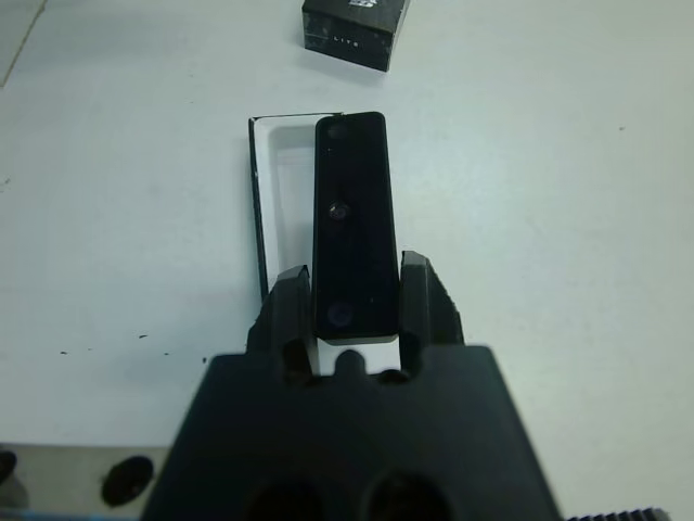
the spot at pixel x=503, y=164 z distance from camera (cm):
18.8
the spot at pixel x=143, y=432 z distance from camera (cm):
14.4
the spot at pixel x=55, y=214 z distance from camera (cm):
16.1
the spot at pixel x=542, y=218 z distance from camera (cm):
18.2
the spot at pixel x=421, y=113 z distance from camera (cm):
19.2
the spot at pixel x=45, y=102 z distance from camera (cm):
17.4
